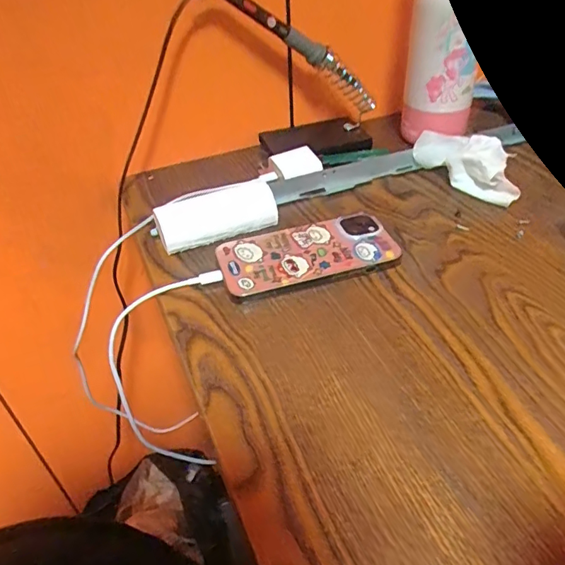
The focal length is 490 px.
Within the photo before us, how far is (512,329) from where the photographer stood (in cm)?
34.1

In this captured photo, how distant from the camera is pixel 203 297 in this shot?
381 millimetres

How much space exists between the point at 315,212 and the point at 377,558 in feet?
1.00

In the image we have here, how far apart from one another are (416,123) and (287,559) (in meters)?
0.43

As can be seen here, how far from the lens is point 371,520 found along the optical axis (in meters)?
0.25

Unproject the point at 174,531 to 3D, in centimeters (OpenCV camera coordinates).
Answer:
(-15.6, 36.1, 71.5)

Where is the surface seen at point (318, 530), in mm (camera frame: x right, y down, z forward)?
(18, 125, 249)

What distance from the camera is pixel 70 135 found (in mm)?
365

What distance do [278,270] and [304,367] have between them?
8.9 cm

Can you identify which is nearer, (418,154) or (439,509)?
(439,509)

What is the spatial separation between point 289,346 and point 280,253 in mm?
90

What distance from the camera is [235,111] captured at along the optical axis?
0.61 m

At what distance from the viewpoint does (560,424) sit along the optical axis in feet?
0.93

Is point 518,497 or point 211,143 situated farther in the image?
point 211,143

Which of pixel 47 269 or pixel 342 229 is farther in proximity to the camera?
pixel 47 269

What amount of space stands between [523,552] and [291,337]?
179 millimetres

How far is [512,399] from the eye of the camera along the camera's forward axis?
0.980ft

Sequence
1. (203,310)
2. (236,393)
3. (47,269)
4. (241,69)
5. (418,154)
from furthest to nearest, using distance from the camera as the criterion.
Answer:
1. (47,269)
2. (241,69)
3. (418,154)
4. (203,310)
5. (236,393)

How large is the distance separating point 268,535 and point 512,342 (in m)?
0.20

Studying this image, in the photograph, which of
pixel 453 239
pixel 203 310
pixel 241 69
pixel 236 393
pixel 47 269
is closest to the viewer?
pixel 236 393

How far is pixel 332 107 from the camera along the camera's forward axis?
0.55 meters

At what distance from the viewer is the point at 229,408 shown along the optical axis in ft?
1.00

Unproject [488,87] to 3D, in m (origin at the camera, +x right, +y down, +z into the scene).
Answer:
(0.235, -0.222, 0.564)
